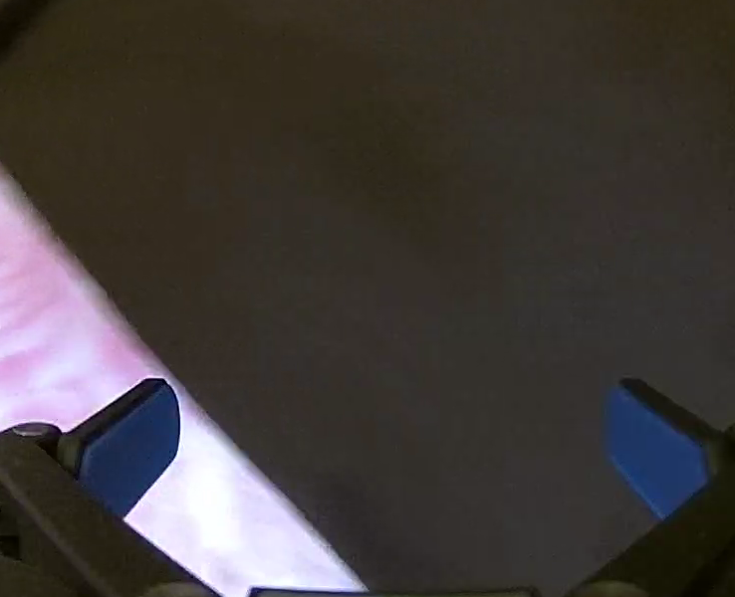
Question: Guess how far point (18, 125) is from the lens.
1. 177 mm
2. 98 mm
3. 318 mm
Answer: 3.

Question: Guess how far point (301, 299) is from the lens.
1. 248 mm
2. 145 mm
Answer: 1.

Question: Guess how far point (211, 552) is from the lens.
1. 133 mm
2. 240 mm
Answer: 2.

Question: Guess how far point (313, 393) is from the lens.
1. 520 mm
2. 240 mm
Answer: 2.

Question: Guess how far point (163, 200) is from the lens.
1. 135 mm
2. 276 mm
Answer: 2.

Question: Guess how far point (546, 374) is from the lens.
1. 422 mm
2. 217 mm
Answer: 2.

